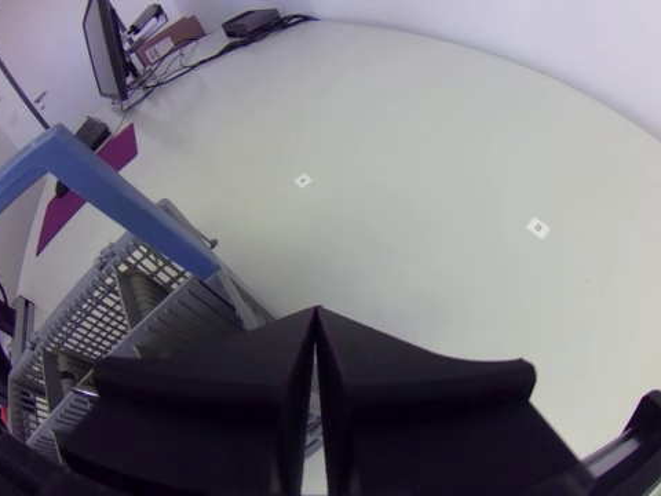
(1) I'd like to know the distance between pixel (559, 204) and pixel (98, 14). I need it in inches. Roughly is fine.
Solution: approximately 40 inches
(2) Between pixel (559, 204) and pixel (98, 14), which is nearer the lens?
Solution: pixel (559, 204)
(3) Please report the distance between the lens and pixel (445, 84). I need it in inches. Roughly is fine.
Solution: approximately 14 inches
